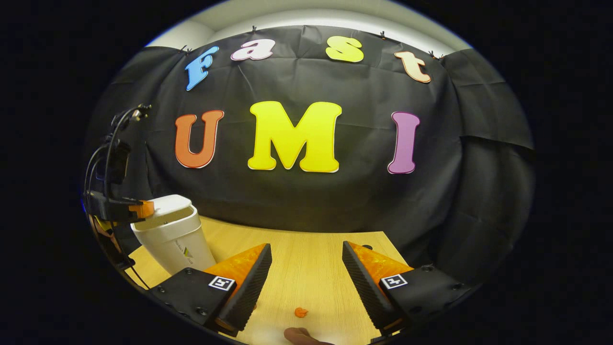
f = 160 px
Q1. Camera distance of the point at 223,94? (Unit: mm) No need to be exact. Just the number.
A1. 514

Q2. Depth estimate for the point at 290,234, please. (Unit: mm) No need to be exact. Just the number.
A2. 654

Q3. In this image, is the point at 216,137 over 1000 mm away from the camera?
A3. No

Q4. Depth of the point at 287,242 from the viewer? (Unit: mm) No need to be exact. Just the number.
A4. 586

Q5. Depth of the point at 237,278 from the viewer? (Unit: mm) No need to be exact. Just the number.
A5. 72

